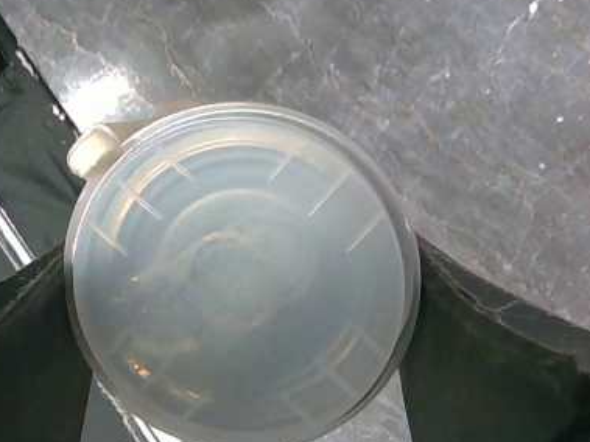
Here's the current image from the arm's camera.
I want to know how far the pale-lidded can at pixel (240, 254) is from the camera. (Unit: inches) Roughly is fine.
4 inches or so.

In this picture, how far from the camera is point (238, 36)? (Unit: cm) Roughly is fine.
32 centimeters.

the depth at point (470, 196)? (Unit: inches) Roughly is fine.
Roughly 13 inches from the viewpoint.

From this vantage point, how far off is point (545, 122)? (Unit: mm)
Depth: 327 millimeters.

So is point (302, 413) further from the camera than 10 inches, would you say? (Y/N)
N

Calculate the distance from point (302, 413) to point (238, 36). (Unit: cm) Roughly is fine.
Around 24 centimeters, point to point.

